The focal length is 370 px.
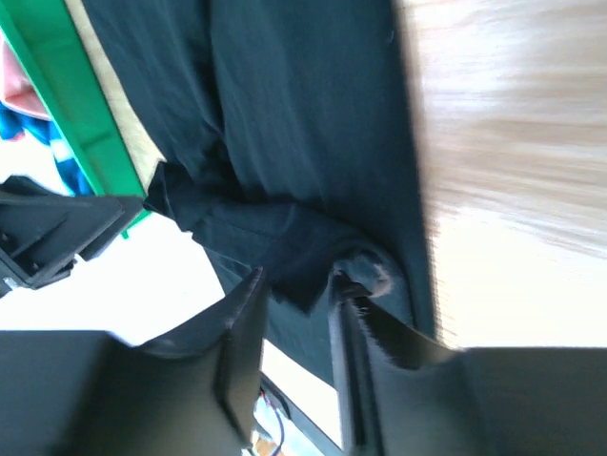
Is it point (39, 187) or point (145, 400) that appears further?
point (39, 187)

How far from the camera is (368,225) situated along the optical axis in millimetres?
171

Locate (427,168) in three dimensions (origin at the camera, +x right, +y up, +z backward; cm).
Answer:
(4.6, 2.2, -13.7)

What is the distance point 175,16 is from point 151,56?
6.3cm

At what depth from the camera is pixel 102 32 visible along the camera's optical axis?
258mm

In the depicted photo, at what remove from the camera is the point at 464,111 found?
0.376 feet

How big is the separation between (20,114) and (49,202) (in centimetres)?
22.8

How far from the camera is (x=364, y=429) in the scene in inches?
2.66

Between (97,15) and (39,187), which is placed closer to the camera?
(97,15)

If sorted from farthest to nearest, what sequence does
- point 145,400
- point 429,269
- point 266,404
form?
point 266,404 > point 429,269 > point 145,400

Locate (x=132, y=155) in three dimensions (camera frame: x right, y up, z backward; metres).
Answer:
(-0.224, 0.095, -0.488)

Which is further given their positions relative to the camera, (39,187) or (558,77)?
(39,187)

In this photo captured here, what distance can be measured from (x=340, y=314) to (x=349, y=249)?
67 millimetres

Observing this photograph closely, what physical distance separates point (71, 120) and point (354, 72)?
40.0cm

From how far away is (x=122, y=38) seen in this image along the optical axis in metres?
0.242

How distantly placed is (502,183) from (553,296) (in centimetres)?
4.5

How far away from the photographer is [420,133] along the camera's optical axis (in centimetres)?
13.1

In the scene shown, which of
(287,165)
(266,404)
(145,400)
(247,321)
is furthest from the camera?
(266,404)

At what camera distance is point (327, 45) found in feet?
0.432

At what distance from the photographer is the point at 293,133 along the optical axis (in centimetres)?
17.4

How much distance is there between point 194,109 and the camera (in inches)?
9.13

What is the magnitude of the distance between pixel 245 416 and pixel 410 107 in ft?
0.351

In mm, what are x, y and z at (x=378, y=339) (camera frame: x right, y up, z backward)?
(16, -23, -78)
